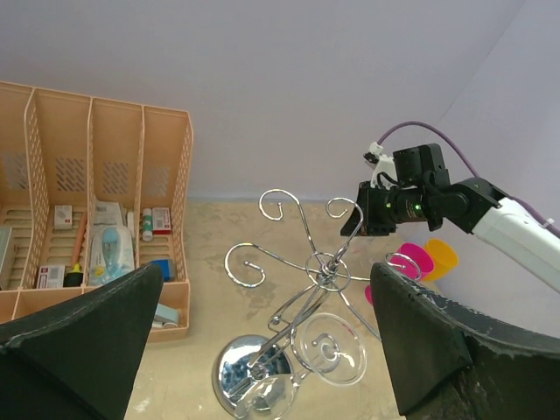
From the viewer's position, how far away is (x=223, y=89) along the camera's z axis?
2.350 feet

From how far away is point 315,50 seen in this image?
0.721 meters

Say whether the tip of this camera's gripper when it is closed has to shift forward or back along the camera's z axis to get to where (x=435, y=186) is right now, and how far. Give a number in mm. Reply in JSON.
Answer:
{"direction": "forward", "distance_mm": 357}

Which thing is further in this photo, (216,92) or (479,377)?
(216,92)

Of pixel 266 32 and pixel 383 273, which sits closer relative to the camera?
pixel 383 273

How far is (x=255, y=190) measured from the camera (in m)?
0.962

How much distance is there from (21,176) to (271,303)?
547 mm

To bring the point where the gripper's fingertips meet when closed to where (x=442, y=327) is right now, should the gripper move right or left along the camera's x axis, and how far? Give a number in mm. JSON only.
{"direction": "right", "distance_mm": 47}

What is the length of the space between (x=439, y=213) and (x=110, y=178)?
62.0cm

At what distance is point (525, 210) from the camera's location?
1.516ft

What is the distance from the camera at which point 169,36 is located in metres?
0.608

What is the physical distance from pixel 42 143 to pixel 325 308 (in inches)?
25.44

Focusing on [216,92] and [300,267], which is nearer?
[216,92]

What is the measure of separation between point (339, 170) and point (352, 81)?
281mm

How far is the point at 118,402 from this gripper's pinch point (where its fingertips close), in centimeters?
7.0

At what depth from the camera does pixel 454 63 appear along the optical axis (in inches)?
34.31

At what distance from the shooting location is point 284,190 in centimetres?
100.1

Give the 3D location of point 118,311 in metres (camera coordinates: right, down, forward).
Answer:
(-0.053, 0.031, 0.107)

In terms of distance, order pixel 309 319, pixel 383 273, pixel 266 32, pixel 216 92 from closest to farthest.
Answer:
1. pixel 383 273
2. pixel 309 319
3. pixel 266 32
4. pixel 216 92

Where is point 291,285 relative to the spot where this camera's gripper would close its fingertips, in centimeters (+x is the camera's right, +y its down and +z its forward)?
(2.5, 14.2, 63.6)

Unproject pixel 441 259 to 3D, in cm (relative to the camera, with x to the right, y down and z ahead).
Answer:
(36.7, 10.8, 79.1)

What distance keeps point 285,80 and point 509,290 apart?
0.736 m

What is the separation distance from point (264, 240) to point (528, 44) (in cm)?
78.4

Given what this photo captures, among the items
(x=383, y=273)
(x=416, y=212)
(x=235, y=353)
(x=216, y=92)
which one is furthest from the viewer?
(x=216, y=92)

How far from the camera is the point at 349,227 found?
67.0cm

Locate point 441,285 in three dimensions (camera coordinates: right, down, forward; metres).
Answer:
(0.463, 0.214, 0.999)

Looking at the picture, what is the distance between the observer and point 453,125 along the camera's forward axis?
0.969 m
